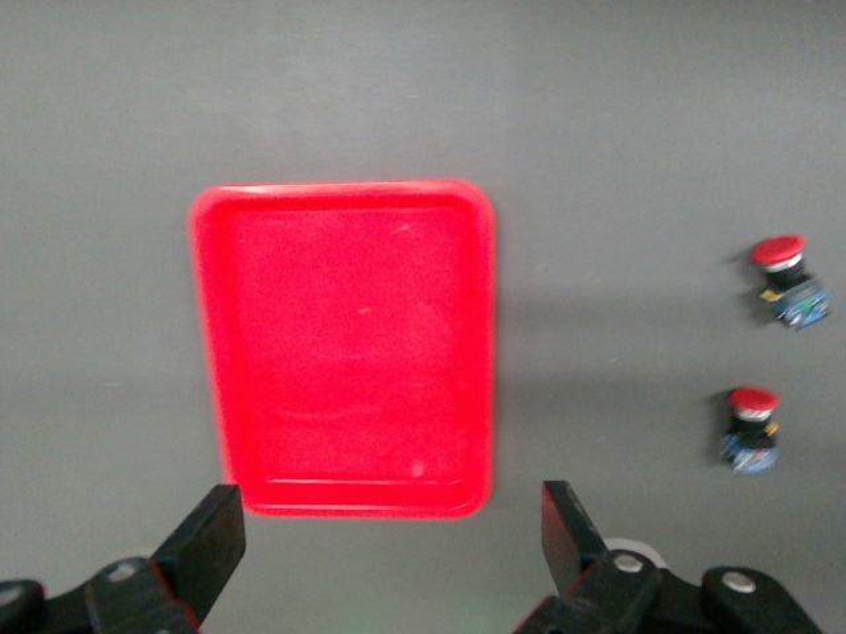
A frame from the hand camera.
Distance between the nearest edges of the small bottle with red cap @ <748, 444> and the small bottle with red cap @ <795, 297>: 6.4 cm
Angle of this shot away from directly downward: 15°
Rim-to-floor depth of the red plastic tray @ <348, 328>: 2.3 cm
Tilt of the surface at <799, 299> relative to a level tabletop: 2°
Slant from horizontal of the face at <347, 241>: 0°
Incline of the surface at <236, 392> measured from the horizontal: 44°
